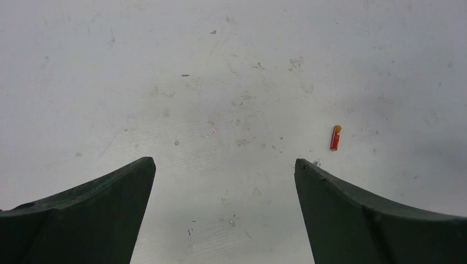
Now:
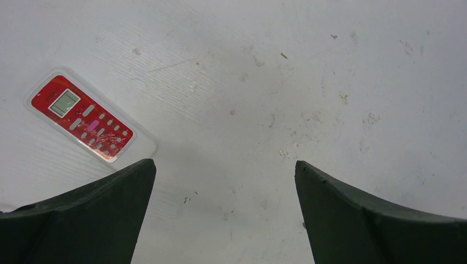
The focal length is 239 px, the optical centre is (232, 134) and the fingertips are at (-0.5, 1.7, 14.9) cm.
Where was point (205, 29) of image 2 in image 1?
[115, 103]
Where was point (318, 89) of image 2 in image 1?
[231, 76]
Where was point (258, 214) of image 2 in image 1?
[258, 202]
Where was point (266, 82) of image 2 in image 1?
[186, 102]
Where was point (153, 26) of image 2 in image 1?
[78, 129]
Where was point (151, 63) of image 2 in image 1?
[94, 154]
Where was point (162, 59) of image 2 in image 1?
[99, 146]
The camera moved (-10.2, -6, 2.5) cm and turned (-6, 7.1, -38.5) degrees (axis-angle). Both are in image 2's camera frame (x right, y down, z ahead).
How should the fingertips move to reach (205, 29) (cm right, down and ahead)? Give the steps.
In image 1: (115, 103)
Lens distortion: small
Without the rotation = (115, 103) rotated by (6, -7.1, 38.5) degrees = (132, -8)
Parallax in x = 132 - 205 = -73 px
Pixels from centre = 132 - 232 = -100 px
Depth = (focal length × move right - pixels from centre × move ahead) / parallax = (239 × (-10.2) - (-100) × 2.5) / (-73) = (-2437.8 - (-250)) / (-73) = -2187.8 / (-73) = 30.0 cm
Right of the camera = (x - centre x) × depth / focal length = (205 - 232) × 30.0 / 239 = -3.4 cm
Down from the camera = (y - centre y) × depth / focal length = (29 - 134) × 30.0 / 239 = -13.2 cm
From the fingertips = (right, down, depth) - fingertips = (-3.4, -13.2, 30.0) - (-0.5, 1.7, 14.9) = (-2.9, -14.9, 15.1) cm
Is that point where the fingertips would close? no
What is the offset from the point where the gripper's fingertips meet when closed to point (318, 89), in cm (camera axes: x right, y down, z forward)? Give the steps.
In image 1: (231, 76)
Lens distortion: small
Without the rotation = (231, 76) rotated by (6, -7.1, 38.5) degrees = (249, 53)
Parallax in x = 249 - 318 = -69 px
Pixels from centre = 249 - 232 = 17 px
Depth = (focal length × move right - pixels from centre × move ahead) / parallax = (239 × (-10.2) - 17 × 2.5) / (-69) = (-2437.8 - 42.5) / (-69) = -2480.3 / (-69) = 35.9 cm
Right of the camera ≈ 13.0 cm
Down from the camera ≈ -6.9 cm
From the fingertips = (right, down, depth) - fingertips = (13.0, -6.9, 35.9) - (-0.5, 1.7, 14.9) = (13.5, -8.6, 21.0) cm
Is that point where the fingertips would close? no
